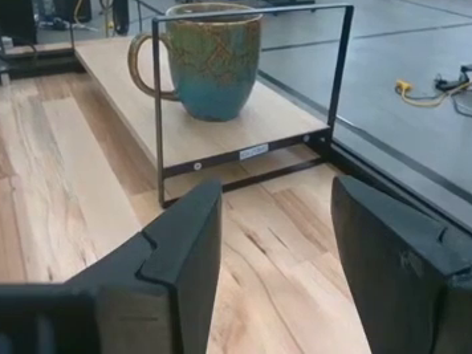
(1) how far ahead along the gripper direction is the shelf board near <271, 121>
Use millimetres. Number only.
Solution: 363
(2) How far the fingers are from the speckled olive-and-teal glazed mug? Use millimetres. Number only.
Solution: 326
(3) Side offset from my fingertips to the black frame bar near <321, 135>? Use millimetres.
Solution: 85 right
